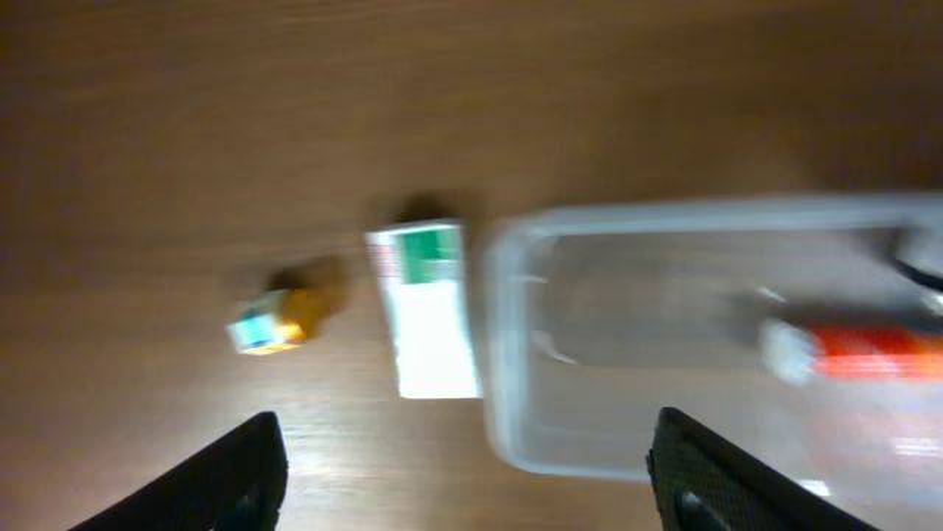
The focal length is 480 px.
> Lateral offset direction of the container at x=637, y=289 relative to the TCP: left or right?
right
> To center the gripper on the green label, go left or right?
left
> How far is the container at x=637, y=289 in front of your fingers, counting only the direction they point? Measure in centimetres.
20.3 centimeters
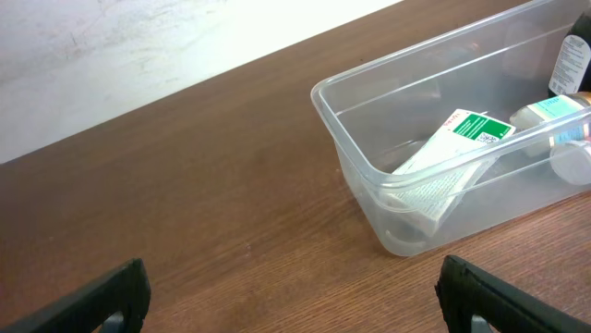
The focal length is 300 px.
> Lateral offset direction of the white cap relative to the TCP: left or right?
right
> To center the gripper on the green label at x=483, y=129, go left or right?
right
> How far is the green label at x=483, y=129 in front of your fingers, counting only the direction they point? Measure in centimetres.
17.4 centimeters
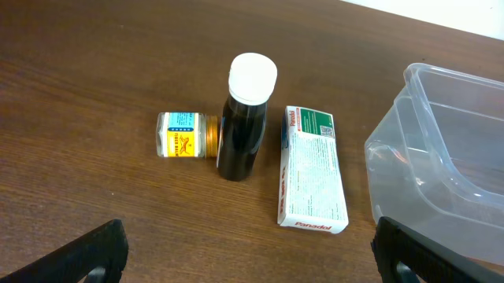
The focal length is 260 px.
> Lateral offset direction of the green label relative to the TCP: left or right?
right
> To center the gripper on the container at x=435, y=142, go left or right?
right
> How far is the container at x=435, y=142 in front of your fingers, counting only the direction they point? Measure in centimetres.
8.4 centimeters
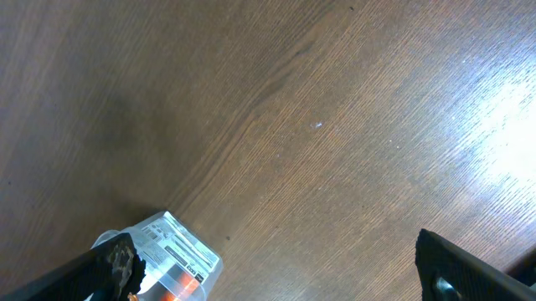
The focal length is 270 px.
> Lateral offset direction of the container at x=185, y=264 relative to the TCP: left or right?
left
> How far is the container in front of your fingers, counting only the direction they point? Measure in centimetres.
14.4 centimeters
